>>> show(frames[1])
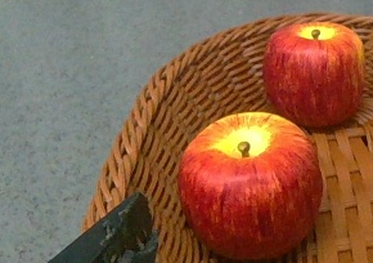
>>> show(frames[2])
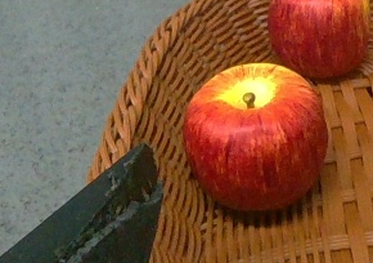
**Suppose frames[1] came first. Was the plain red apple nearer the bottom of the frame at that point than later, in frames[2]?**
Yes.

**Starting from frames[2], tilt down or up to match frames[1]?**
Up.

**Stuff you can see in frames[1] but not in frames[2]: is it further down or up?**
Up.

